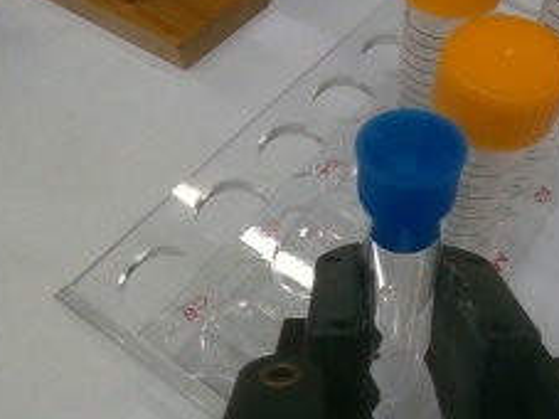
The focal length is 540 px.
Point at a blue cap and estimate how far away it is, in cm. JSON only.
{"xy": [410, 146], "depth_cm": 6.4}
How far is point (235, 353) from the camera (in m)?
0.103
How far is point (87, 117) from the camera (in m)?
0.242
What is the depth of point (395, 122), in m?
0.066
